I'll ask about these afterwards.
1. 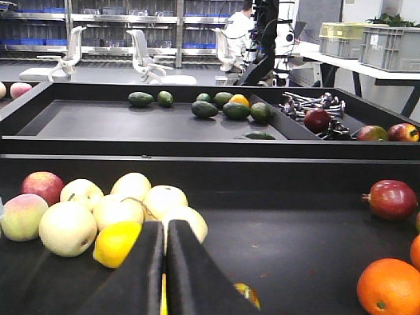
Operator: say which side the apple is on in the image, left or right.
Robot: left
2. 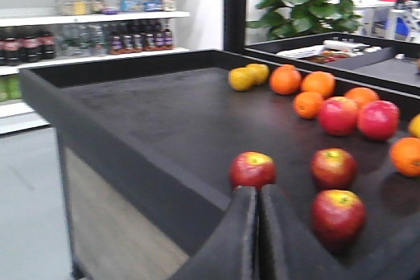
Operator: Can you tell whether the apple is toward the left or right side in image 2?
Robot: right
